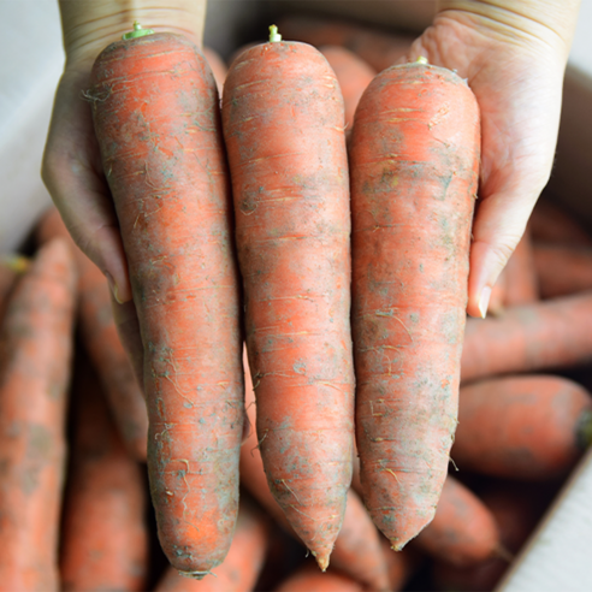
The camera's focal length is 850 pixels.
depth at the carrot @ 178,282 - 355 millimetres
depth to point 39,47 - 520 millimetres
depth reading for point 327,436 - 345 millimetres
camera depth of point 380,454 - 348 millimetres
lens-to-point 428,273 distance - 356 millimetres
